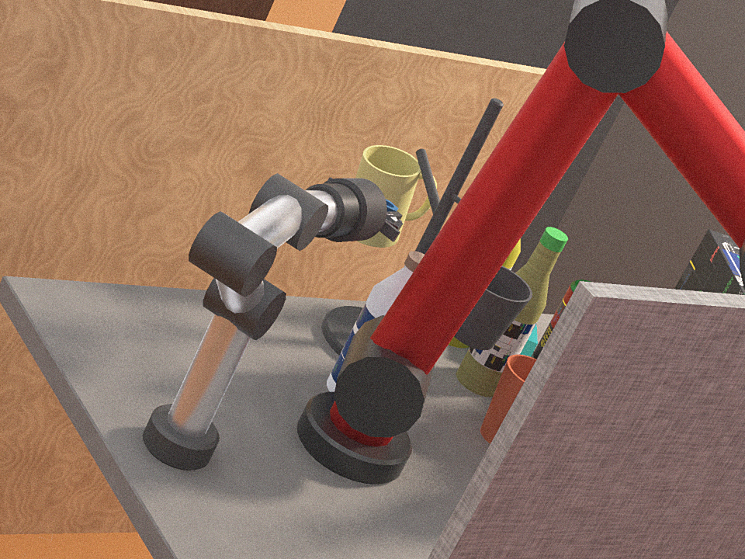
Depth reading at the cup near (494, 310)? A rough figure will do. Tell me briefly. Maybe 2.4 meters.
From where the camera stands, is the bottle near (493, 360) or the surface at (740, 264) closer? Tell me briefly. the surface at (740, 264)
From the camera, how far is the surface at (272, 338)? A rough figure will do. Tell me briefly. Roughly 2.5 meters.
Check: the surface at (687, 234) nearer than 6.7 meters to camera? yes
